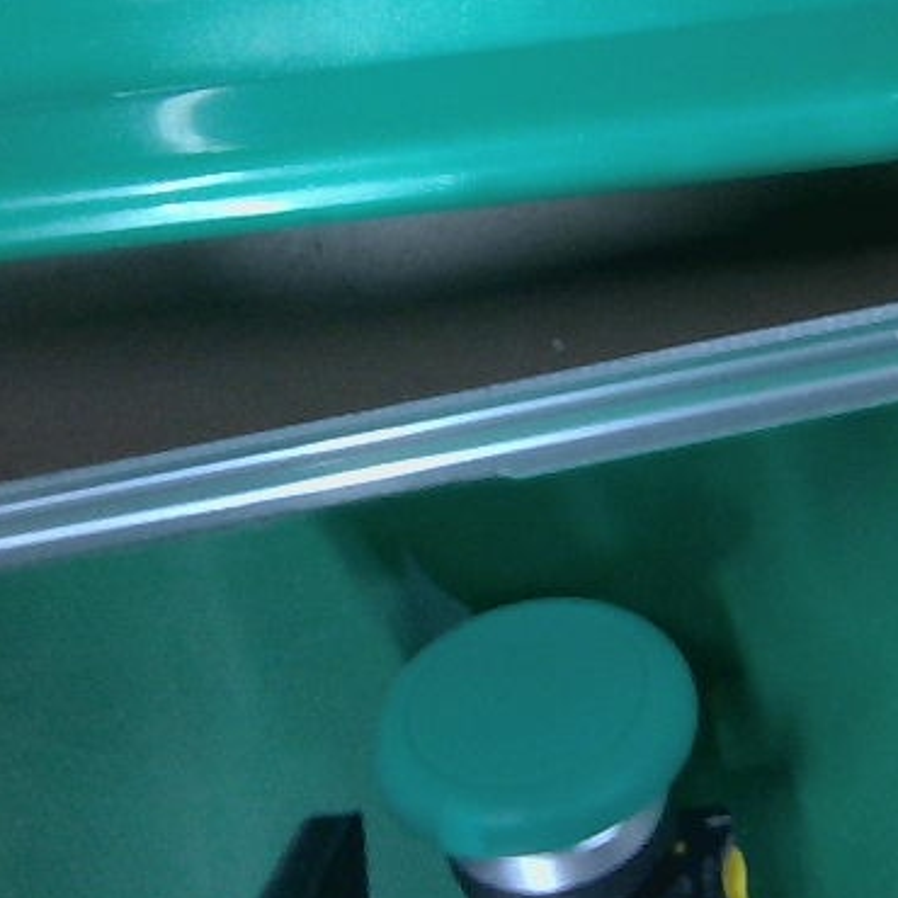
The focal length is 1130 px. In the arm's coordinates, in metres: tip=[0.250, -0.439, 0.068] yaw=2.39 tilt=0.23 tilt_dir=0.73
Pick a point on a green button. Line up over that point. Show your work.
Green button: pixel (542, 722)
Going straight down, the gripper lands at: (702, 831)
Offset right in the image ≈ -0.020 m
Offset up in the image ≈ 0.027 m
Image right, in the arm's axes = (cos(yaw), sin(yaw)) = (cos(2.39), sin(2.39)) = (-0.731, 0.683)
Image up, in the arm's axes = (-sin(yaw), cos(yaw)) = (-0.683, -0.731)
Move = offset right × image right + offset up × image up = -0.020 × (-0.731, 0.683) + 0.027 × (-0.683, -0.731) = (-0.004, -0.033) m
New position = tip + move = (0.250, -0.439) + (-0.004, -0.033) = (0.246, -0.472) m
Length of the move = √((-0.004)² + (-0.033)²) = 0.033 m
Lined up to begin with (within 0.02 m)? 0.033 ≥ 0.02, so no
